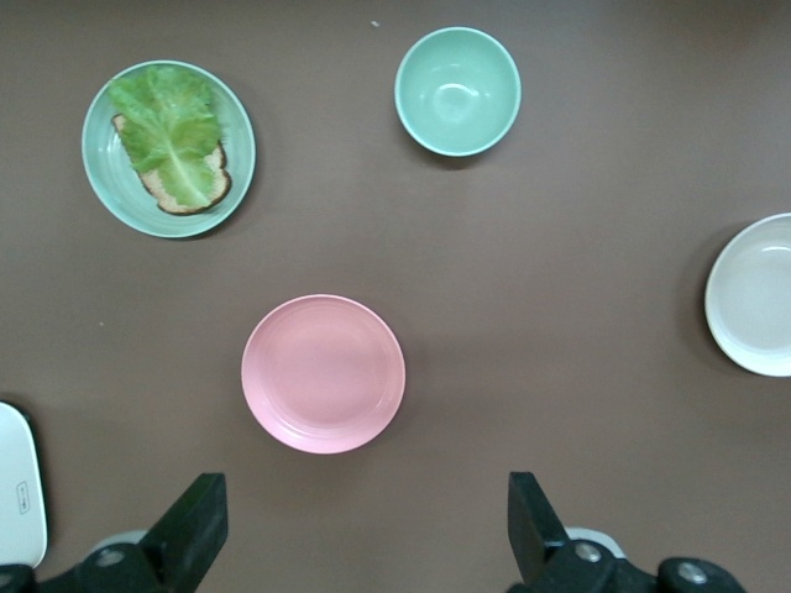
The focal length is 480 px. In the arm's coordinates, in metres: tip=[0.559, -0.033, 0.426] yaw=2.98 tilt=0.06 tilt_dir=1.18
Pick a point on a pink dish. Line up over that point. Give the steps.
Pink dish: pixel (323, 373)
Spot straight below the gripper: (395, 302)
Gap right in the image ≈ -0.093 m
Gap up in the image ≈ -0.088 m
Image right, in the arm's axes = (cos(yaw), sin(yaw)) = (cos(2.98), sin(2.98)) = (-0.987, 0.161)
Image up, in the arm's axes = (-sin(yaw), cos(yaw)) = (-0.161, -0.987)
Move = gap right * image right + gap up * image up = -0.093 * (-0.987, 0.161) + (-0.088) * (-0.161, -0.987) = (0.106, 0.072) m
Goal = tip + move = (0.559, -0.033) + (0.106, 0.072) = (0.665, 0.039) m
Distance to move = sqrt(0.106^2 + 0.072^2) = 0.128 m
Lined up before moving (within 0.02 m)? 0.128 >= 0.02, so no
